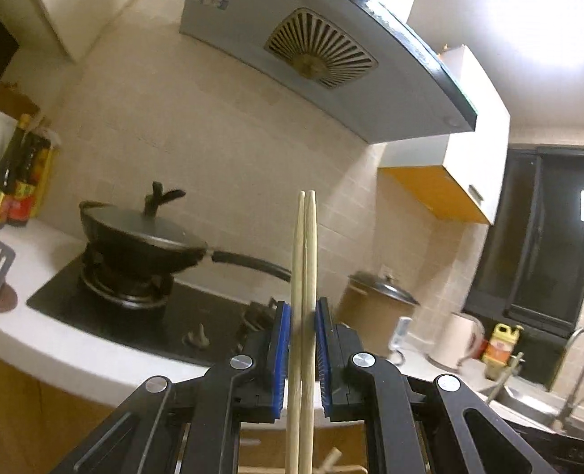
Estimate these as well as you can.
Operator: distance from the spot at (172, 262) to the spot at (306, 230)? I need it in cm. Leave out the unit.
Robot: 44.3
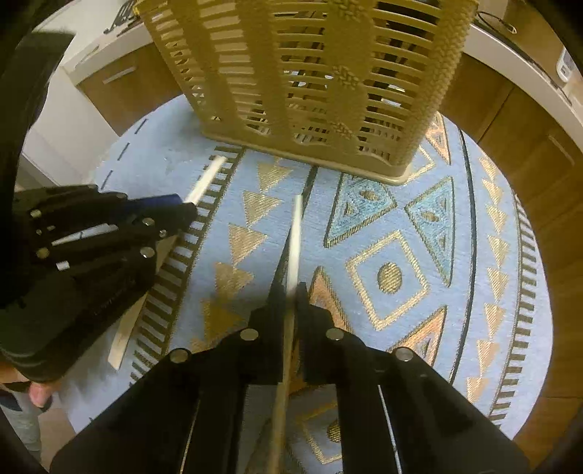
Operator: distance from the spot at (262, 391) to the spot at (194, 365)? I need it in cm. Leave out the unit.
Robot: 6.2
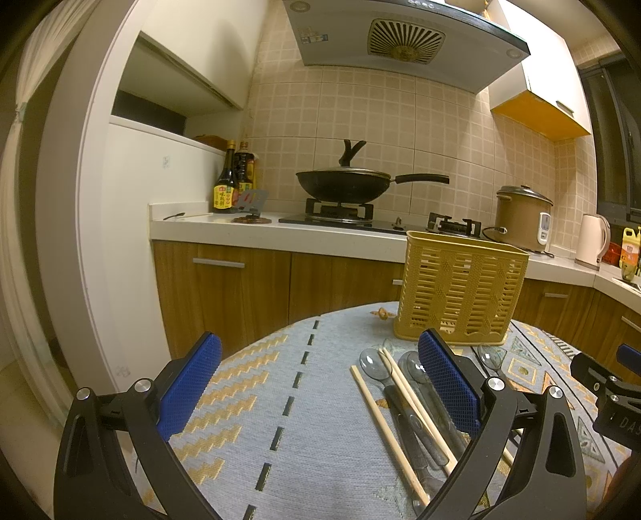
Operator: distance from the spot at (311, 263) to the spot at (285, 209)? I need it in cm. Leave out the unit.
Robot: 61.3
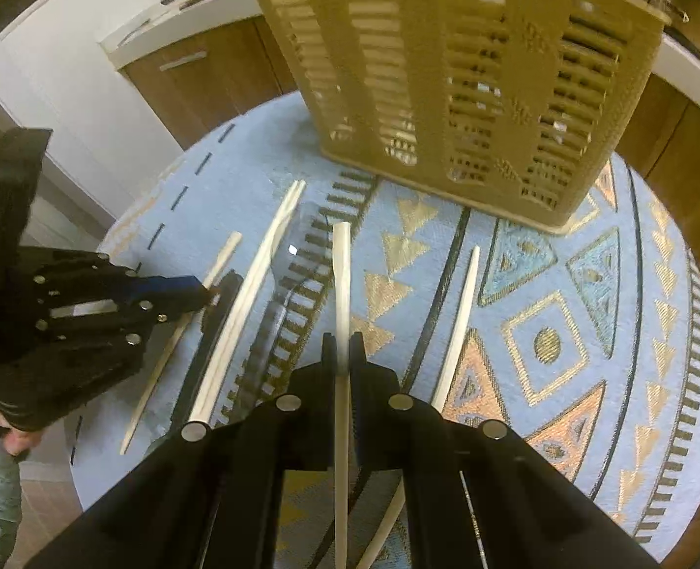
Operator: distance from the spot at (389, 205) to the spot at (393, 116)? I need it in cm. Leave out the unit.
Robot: 5.8
